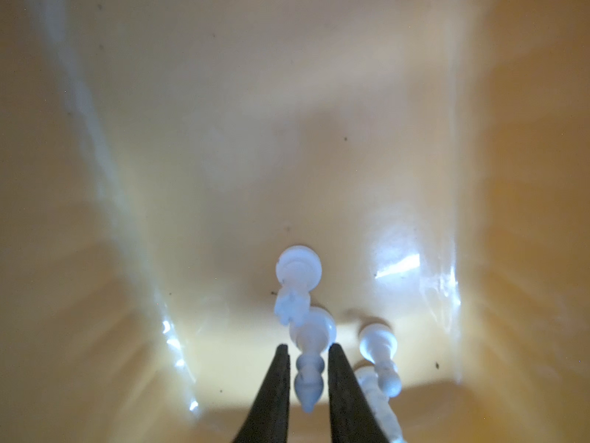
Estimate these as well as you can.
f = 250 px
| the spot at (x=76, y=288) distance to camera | 9.6 cm |
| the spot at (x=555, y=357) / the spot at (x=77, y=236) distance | 16.3 cm |
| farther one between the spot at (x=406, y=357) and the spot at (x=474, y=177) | the spot at (x=406, y=357) |
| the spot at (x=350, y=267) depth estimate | 10.1 cm |
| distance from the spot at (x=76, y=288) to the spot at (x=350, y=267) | 10.3 cm |
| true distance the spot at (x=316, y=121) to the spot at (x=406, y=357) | 10.3 cm |
